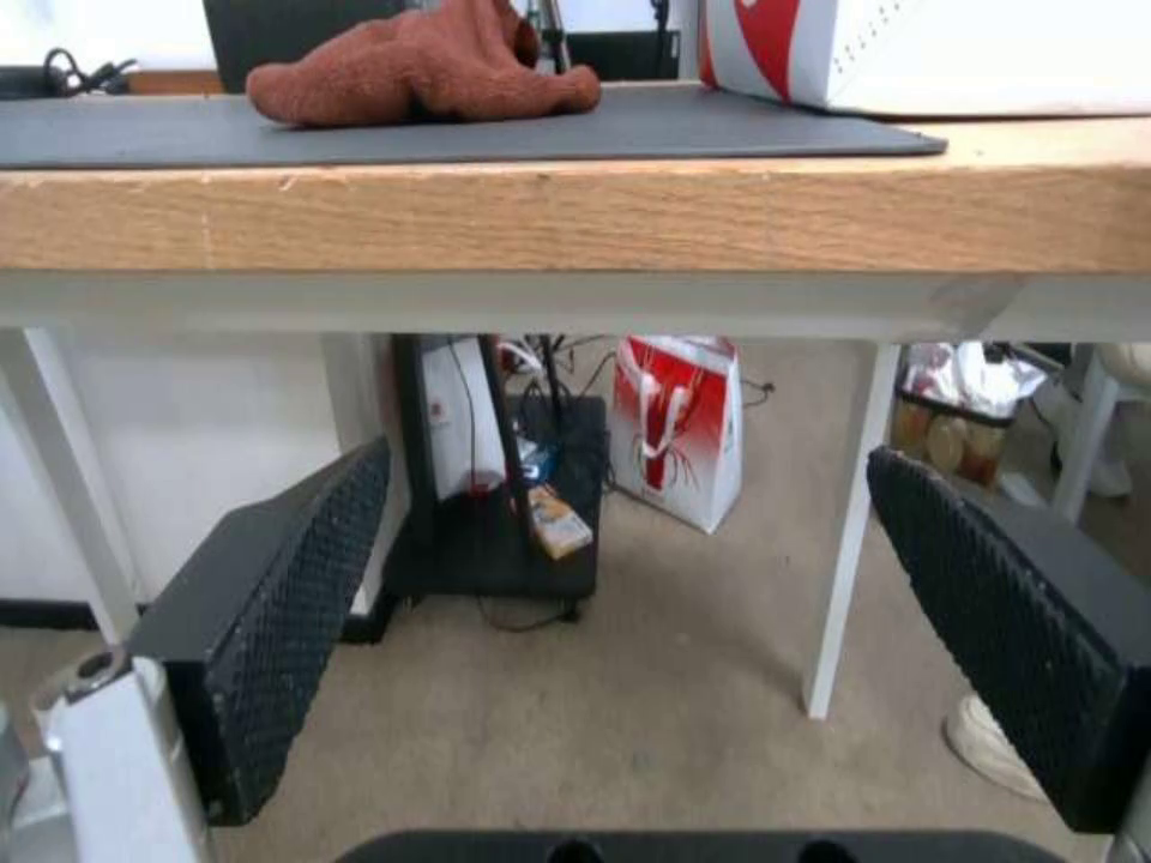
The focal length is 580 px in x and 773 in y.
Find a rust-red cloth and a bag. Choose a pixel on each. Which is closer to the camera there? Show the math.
Rust-red cloth: pixel (457, 61), depth ≈ 25.1 cm
Bag: pixel (678, 411), depth ≈ 138.6 cm
Depths: 25.1 < 138.6
Answer: rust-red cloth
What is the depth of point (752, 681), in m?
1.084
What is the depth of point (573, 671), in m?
1.103
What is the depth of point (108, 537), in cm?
108.6
